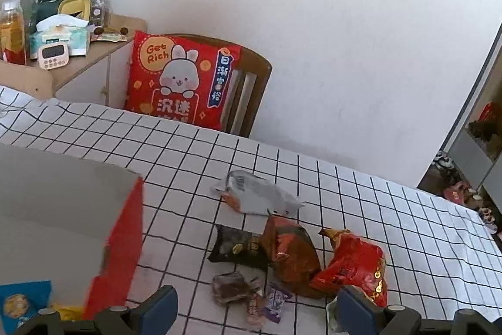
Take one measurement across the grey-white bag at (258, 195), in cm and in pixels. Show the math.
Actual span ≈ 5.4 cm
Edges: (250, 214), (266, 179)
Span in pixels = √((266 − 250)² + (214 − 179)²) = 38 px
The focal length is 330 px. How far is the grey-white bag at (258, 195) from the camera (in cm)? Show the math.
Depth = focal length × actual span / span in pixels = 330 × 5.4 / 38 = 46.9 cm
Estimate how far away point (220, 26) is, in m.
1.011
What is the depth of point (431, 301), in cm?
42.0
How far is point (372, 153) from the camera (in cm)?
132.7
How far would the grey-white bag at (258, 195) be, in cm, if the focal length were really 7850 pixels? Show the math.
Depth = focal length × actual span / span in pixels = 7850 × 5.4 / 38 = 1115.5 cm
